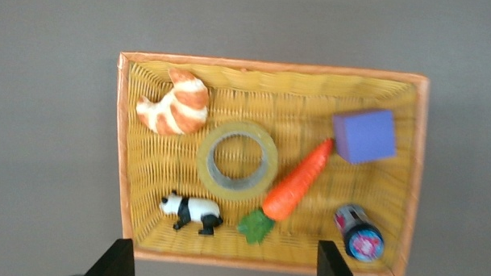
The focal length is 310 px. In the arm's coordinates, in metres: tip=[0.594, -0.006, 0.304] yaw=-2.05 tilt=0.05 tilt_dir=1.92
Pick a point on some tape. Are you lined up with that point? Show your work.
Tape: pixel (238, 161)
Where the gripper would land: (245, 155)
Gap right in the image ≈ -0.013 m
Gap up in the image ≈ -0.008 m
Image right, in the arm's axes = (cos(yaw), sin(yaw)) = (cos(-2.05), sin(-2.05)) = (-0.461, -0.887)
Image up, in the arm's axes = (-sin(yaw), cos(yaw)) = (0.887, -0.461)
Move = gap right * image right + gap up * image up = -0.013 * (-0.461, -0.887) + (-0.008) * (0.887, -0.461) = (-0.001, 0.015) m
New position = tip + move = (0.594, -0.006) + (-0.001, 0.015) = (0.593, 0.009) m
Distance to move = sqrt((-0.001)^2 + 0.015^2) = 0.015 m
Lined up (within 0.02 m)? 0.015 < 0.02, so yes
